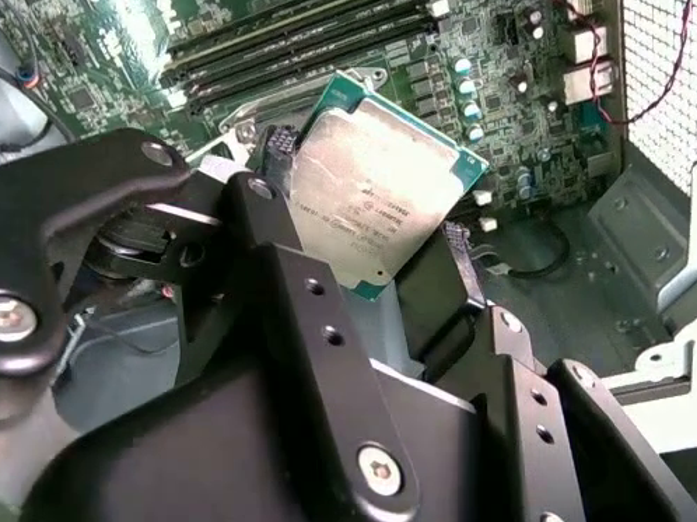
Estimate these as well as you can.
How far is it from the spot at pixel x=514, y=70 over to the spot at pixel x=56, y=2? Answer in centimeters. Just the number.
25.1
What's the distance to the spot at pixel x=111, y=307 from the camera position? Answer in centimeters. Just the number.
42.3
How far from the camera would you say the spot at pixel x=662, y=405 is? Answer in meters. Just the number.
0.247
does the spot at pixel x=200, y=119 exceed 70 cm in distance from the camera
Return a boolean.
false
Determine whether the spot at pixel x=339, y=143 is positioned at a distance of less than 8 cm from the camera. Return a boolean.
false
